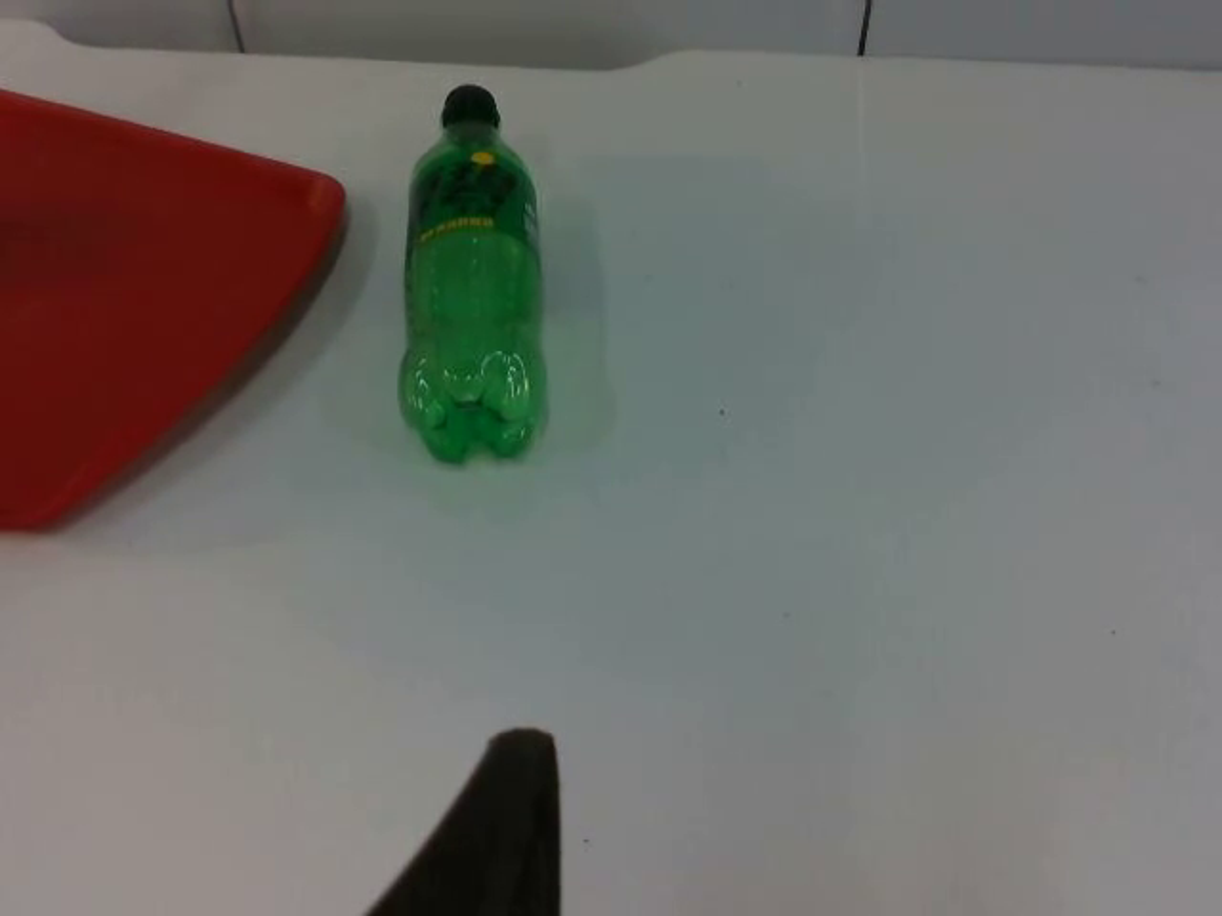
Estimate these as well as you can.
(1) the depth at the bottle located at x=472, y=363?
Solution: around 479 millimeters
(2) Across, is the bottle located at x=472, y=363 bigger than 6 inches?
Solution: no
